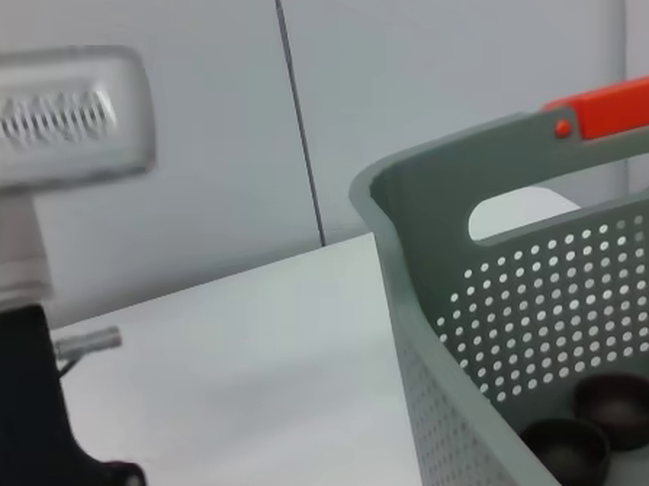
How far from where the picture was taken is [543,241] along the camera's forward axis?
475mm

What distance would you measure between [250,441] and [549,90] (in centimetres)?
42.7

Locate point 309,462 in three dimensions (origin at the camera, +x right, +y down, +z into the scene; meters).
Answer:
(-0.009, 0.128, 0.522)

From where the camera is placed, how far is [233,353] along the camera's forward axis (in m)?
0.64

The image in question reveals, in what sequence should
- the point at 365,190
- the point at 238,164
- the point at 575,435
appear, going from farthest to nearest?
1. the point at 238,164
2. the point at 575,435
3. the point at 365,190

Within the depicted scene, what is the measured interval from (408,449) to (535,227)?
0.15 meters

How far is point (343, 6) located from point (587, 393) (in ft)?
1.17

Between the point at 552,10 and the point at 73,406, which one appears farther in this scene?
the point at 552,10

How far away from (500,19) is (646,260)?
0.31 m

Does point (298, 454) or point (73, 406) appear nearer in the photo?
point (298, 454)

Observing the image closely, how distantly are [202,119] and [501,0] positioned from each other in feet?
0.88

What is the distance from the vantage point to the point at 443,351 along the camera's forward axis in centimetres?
33.8

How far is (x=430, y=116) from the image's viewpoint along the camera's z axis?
75.9 centimetres

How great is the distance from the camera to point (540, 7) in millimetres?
747

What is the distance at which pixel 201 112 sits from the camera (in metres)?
0.70

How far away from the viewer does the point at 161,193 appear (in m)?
0.71

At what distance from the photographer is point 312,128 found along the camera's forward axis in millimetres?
731

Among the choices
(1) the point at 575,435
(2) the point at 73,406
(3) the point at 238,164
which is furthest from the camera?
(3) the point at 238,164

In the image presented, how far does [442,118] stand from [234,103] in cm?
18.5

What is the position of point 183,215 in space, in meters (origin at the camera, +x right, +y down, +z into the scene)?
(-0.117, -0.023, 0.728)

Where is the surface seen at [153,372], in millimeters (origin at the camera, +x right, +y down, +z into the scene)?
(-124, 93, 639)

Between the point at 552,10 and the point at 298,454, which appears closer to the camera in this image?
the point at 298,454

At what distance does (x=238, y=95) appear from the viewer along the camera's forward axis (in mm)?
699
